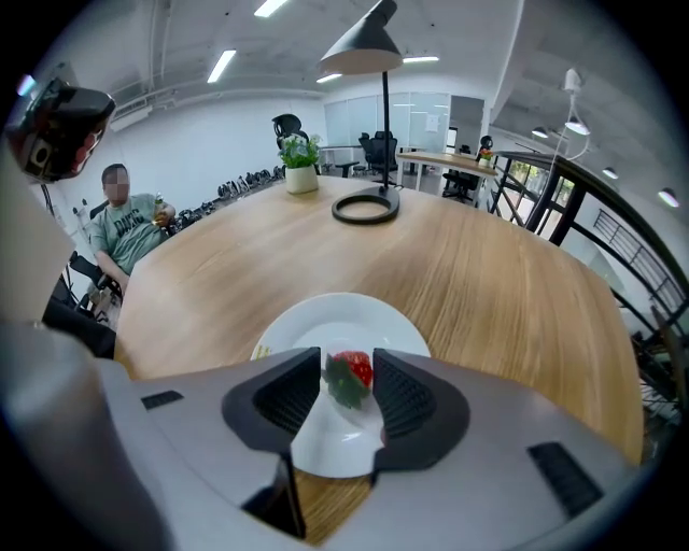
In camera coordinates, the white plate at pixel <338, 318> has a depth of 15.8cm.
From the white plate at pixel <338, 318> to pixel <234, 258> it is 22.6cm.
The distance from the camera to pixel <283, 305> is 17.9cm.
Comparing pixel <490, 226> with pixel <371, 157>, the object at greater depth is pixel <371, 157>.
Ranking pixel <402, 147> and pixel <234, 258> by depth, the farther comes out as pixel <402, 147>.
